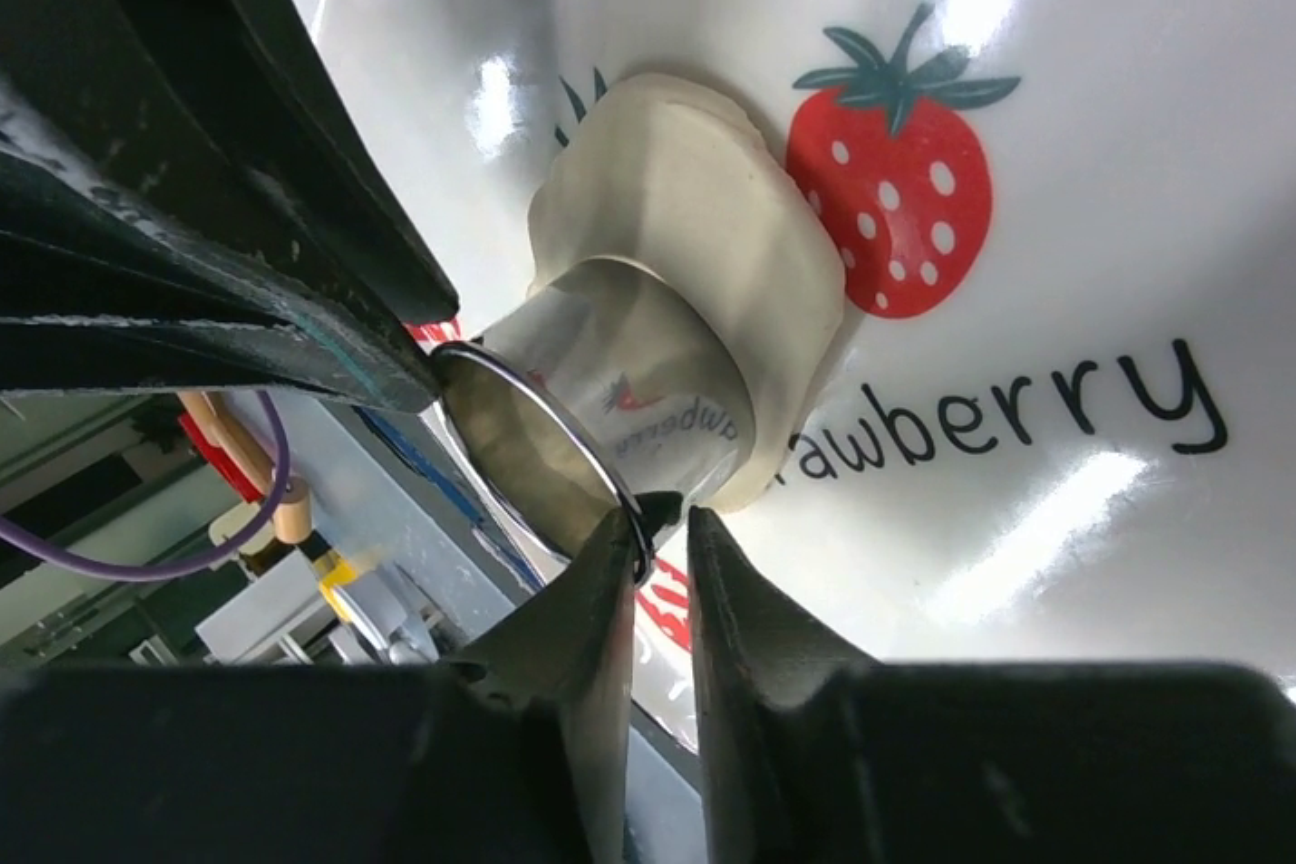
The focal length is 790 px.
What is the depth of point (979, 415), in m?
0.119
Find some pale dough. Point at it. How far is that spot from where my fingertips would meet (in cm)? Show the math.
Where the fingertips would meet: at (664, 522), depth ≈ 14.9 cm
Pale dough: at (666, 194), depth ≈ 13.2 cm
Forward = object depth − fingertip depth = 13.2 − 14.9 = -1.7 cm
Right of the fingertips ≈ 0.0 cm
Down from the fingertips ≈ -5.7 cm
Total distance = √(forward² + right² + down²) = √((-1.7)² + 0.0² + (-5.7)²) = 5.9 cm
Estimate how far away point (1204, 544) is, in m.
0.104
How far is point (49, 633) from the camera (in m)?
4.134
